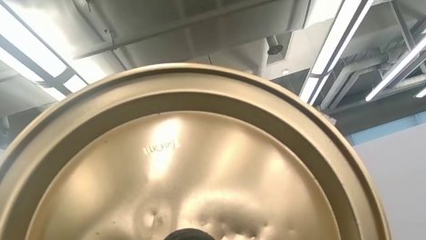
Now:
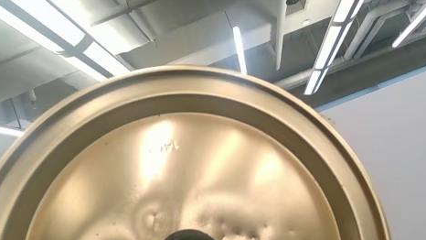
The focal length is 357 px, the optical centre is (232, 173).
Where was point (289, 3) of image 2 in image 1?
[270, 53]
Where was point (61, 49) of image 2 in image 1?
[41, 80]
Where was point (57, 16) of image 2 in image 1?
[40, 47]
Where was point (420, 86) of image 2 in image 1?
[395, 144]
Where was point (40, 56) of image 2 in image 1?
[18, 84]
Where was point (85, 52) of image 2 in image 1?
[65, 84]
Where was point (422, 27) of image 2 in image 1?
[393, 84]
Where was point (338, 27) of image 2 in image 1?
[316, 79]
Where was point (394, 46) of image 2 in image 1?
[367, 99]
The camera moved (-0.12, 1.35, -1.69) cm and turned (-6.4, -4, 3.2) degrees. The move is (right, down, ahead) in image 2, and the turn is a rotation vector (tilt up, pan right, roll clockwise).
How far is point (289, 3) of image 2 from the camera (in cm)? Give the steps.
Match in image 1: (270, 53)
Lens distortion: small
Without the rotation = (270, 53) rotated by (6.4, 4, -3.2) degrees = (289, 2)
Parallax in y = 2 - 3 = -1 px, too small to triangulate
Estimated depth ≈ 271.2 cm
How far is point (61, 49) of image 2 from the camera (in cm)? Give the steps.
Match in image 1: (41, 80)
Lens distortion: small
Without the rotation = (41, 80) rotated by (6.4, 4, -3.2) degrees = (60, 50)
Parallax in x = 60 - 61 = -1 px, too small to triangulate
Estimated depth ≈ 202.4 cm
